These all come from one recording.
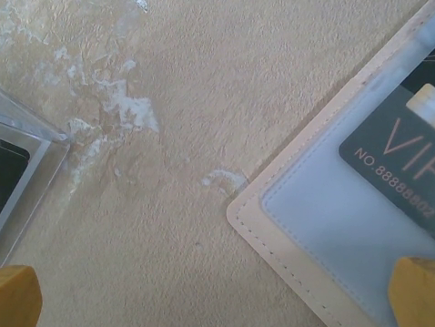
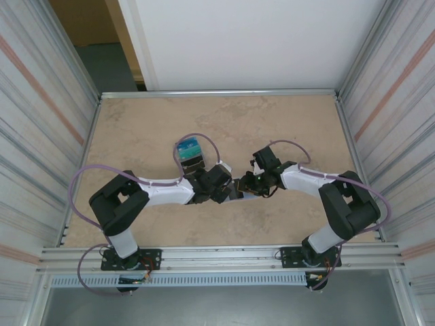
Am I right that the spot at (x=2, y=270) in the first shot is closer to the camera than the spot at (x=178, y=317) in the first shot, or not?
yep
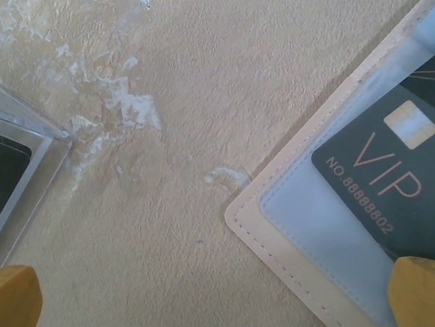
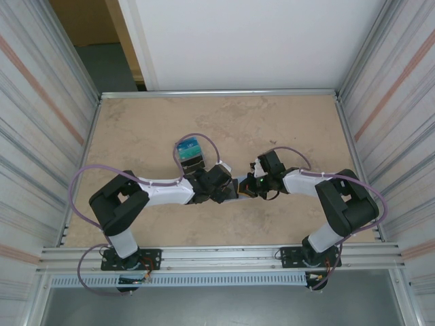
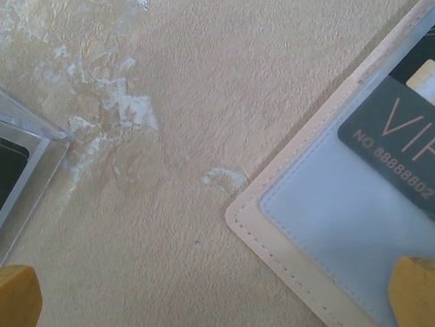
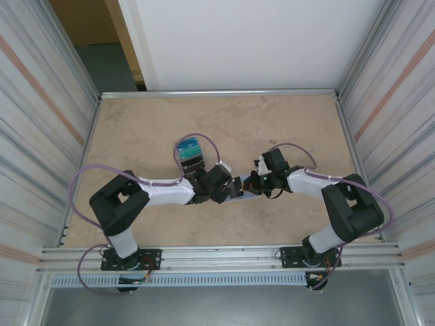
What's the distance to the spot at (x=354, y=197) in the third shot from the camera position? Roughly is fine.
4 in
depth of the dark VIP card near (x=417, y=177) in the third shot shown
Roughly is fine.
4 in
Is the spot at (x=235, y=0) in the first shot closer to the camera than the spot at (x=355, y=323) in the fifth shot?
nope
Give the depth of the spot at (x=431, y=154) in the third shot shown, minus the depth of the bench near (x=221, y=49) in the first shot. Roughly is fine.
-1 in
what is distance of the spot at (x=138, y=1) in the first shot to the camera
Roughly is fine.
5 in
